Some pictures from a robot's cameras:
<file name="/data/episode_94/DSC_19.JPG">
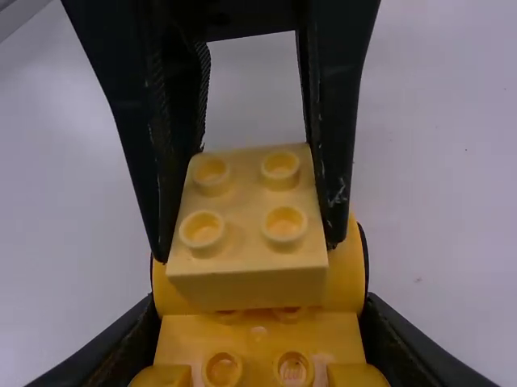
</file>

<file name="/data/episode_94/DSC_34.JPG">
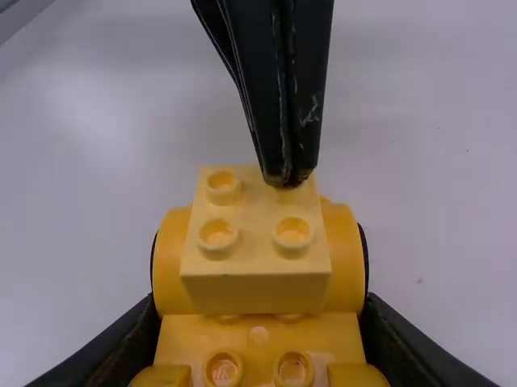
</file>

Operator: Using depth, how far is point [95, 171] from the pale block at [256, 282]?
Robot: 12.2 cm
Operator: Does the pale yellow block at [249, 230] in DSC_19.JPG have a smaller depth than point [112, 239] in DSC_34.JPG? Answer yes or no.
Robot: yes
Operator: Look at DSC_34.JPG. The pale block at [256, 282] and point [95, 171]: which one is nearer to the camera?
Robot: the pale block at [256, 282]
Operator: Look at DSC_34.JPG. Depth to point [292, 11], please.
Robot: 5.7 cm
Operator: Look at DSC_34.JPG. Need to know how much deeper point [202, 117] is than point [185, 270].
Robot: 11.0 cm
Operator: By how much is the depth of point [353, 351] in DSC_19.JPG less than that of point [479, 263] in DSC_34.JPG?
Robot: 3.4 cm
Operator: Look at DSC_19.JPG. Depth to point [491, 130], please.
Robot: 15.4 cm
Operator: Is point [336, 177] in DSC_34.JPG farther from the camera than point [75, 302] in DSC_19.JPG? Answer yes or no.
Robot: yes
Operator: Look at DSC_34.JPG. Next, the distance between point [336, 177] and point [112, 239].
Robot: 9.8 cm
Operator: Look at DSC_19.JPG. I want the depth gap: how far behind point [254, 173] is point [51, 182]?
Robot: 7.5 cm
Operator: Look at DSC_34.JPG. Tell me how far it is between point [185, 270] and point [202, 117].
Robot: 12.6 cm
